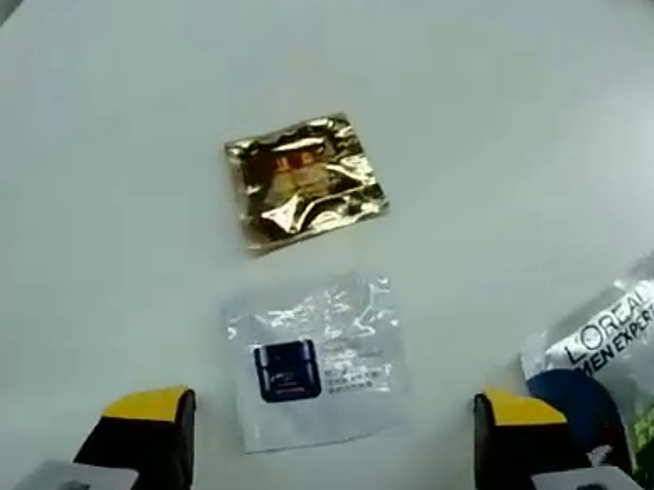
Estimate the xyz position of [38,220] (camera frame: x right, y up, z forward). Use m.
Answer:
(-0.169, 0.013, 0.159)

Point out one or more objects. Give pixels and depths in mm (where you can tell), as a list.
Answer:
- pouch [634,372]
- worktop [85,136]: 183 mm

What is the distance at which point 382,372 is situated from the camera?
0.409ft

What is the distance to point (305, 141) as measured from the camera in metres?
0.169

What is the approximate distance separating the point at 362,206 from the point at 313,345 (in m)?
0.062

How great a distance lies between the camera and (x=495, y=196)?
0.503ft

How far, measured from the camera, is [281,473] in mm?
110

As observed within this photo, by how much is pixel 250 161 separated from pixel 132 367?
0.354ft

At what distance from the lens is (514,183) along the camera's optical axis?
0.156 meters

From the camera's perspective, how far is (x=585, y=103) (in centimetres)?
18.3

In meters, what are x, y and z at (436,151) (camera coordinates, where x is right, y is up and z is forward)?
(0.053, 0.045, 0.165)

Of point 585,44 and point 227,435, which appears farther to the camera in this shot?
point 585,44

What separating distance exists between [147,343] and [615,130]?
0.969 feet

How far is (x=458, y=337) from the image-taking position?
0.422 feet

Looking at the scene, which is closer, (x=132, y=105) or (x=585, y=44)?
(x=132, y=105)

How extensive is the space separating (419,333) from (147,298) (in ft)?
0.370

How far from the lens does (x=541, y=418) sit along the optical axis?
7.4 centimetres

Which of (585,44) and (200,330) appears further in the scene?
(585,44)
